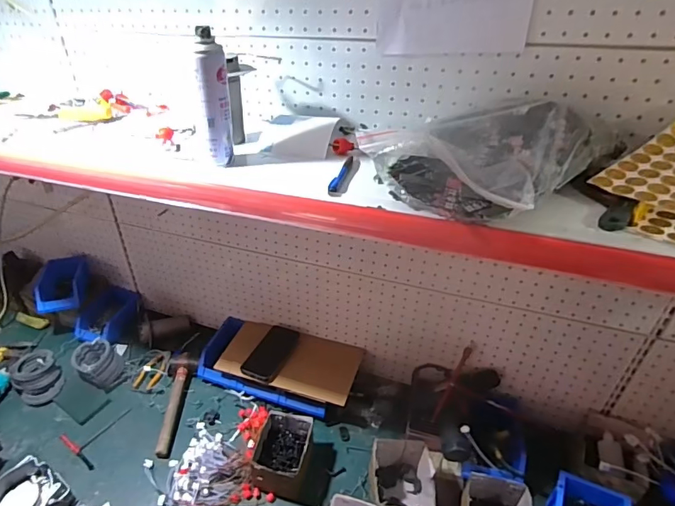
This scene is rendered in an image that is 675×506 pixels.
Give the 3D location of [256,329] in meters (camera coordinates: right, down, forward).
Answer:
(-0.218, 0.204, 1.187)

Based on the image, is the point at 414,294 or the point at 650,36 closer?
the point at 650,36

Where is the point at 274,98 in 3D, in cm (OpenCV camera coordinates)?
(-12.4, -28.7, 88.2)

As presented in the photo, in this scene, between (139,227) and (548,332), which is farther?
(139,227)

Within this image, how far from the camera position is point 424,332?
3.462 feet

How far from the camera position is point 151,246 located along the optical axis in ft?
3.932

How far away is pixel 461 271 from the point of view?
947 millimetres

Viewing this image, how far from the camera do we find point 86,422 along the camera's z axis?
1019mm

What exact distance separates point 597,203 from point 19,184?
1239mm

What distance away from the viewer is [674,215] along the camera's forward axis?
23.25 inches

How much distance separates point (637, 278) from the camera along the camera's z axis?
1.744 feet

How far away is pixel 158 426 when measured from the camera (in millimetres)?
1001

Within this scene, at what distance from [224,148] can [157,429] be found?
27.10 inches

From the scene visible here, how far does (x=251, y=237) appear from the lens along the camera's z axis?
1.068 meters

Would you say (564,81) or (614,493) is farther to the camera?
(614,493)

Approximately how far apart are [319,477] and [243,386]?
286mm

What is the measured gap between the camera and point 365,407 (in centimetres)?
107.3

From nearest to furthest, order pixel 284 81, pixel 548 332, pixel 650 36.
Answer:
pixel 650 36, pixel 284 81, pixel 548 332

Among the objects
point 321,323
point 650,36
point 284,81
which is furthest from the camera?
point 321,323

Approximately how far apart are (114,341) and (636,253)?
1185 mm

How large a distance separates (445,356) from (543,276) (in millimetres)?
290

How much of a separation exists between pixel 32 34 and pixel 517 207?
105.4 cm

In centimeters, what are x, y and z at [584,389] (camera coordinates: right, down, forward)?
(49.2, 28.1, 99.4)
